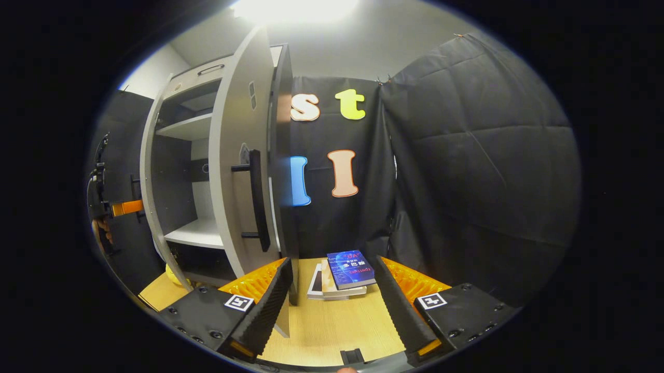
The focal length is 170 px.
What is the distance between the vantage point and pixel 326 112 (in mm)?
895

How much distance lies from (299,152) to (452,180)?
0.748 metres

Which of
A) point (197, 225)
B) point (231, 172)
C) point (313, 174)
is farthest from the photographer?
point (313, 174)

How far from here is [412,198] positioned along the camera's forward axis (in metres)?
0.795

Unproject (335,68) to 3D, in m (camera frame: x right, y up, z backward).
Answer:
(0.016, 0.985, -0.901)

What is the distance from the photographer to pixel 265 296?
78 millimetres

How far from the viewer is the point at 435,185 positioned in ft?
2.093

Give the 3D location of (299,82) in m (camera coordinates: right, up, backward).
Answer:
(-0.216, 0.765, -0.834)

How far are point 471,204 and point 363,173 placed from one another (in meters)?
0.602

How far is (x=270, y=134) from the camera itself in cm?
34.7

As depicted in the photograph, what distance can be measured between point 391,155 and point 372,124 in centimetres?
25.0

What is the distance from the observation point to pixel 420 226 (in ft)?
2.416

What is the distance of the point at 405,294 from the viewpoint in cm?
7.7

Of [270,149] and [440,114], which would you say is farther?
[440,114]

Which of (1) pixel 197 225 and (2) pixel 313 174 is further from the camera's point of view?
(2) pixel 313 174

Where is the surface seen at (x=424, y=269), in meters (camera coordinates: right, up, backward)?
(0.452, -0.450, -0.668)

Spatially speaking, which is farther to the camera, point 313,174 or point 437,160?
point 313,174

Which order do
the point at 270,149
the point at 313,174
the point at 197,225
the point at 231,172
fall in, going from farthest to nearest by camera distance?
the point at 313,174 → the point at 197,225 → the point at 270,149 → the point at 231,172

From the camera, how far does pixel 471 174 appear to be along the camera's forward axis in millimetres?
456

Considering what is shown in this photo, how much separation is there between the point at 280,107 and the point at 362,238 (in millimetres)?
852

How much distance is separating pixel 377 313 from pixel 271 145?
24.82 inches

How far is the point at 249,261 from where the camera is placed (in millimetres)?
191

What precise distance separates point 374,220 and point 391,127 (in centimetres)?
63.7
